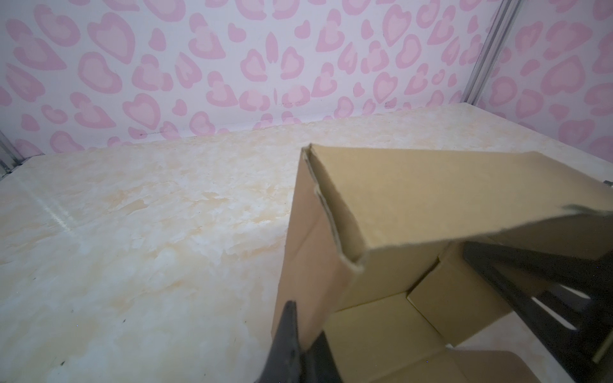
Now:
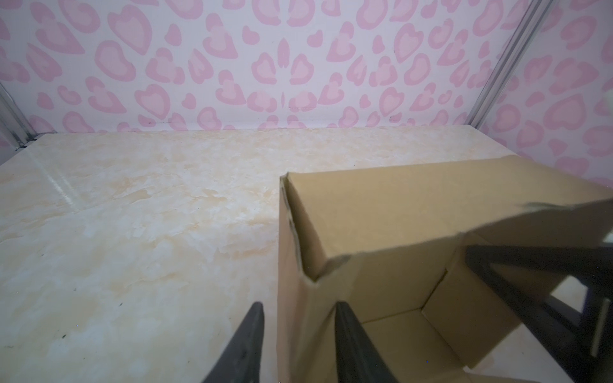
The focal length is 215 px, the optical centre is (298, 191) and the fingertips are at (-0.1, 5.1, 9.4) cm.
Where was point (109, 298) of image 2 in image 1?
[110, 316]
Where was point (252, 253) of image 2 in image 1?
[261, 251]
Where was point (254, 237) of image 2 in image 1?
[262, 234]
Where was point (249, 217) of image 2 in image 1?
[254, 215]
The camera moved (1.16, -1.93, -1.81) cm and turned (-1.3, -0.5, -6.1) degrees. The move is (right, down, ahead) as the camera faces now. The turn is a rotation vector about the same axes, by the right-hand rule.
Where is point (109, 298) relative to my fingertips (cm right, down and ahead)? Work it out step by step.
In image 1: (110, 316)
Lens distortion: small
With the camera's turn undone = (110, 316) rotated by (1.3, 0.5, 6.1) degrees = (104, 289)
Disparity in y = 289 − 298 = -9 px, too small to triangulate
Depth by eye ≈ 23.8 cm
Right of the camera ≈ -21.0 cm
Down from the camera ≈ 11.1 cm
From the fingertips = (right, down, depth) − fingertips = (-21.0, 11.1, 23.8) − (-0.1, 5.1, 9.4) = (-20.9, 6.0, 14.4) cm
If I closed now, would that point be between the fingertips? no
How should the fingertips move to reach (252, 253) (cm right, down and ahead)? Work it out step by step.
In image 1: (261, 251)
Lens distortion: small
With the camera's turn undone = (261, 251) rotated by (1.3, 0.5, 6.1) degrees = (257, 242)
Disparity in y = 242 − 253 = -11 px
Pixels from centre = 242 − 191 = 51 px
Depth = (focal length × move down − pixels from centre × move ahead) ÷ disparity = (215 × (-1.93) − 51 × (-1.81)) ÷ (-11) = (-414.95 − (-92.31)) ÷ (-11) = -322.64 ÷ (-11) = 29.3 cm
Right of the camera ≈ -6.4 cm
Down from the camera ≈ 8.0 cm
From the fingertips = (right, down, depth) − fingertips = (-6.4, 8.0, 29.3) − (-0.1, 5.1, 9.4) = (-6.3, 2.9, 19.9) cm
If I closed now, would that point be between the fingertips? no
